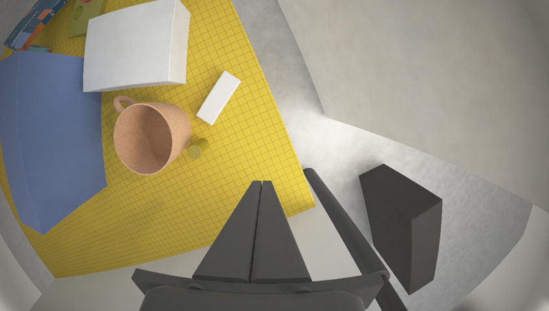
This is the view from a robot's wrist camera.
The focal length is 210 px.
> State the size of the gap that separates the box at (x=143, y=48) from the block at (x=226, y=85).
Approximately 43 millimeters
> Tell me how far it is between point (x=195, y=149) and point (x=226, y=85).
Approximately 98 millimeters
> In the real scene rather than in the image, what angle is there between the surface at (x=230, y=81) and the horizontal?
Approximately 0°
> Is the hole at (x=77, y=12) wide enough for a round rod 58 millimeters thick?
No
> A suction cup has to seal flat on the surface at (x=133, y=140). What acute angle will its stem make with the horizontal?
Approximately 2°
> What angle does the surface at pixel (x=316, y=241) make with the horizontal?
Approximately 90°
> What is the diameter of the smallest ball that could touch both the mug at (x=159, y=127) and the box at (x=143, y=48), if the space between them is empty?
Approximately 12 millimeters
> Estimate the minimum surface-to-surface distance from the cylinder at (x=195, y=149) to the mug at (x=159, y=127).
Approximately 9 millimeters
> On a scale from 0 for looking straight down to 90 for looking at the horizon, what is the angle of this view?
Approximately 16°
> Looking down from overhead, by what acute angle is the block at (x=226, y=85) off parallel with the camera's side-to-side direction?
Approximately 55°
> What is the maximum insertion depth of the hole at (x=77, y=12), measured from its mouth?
Approximately 9 millimeters
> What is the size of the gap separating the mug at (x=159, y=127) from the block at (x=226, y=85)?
Approximately 16 millimeters
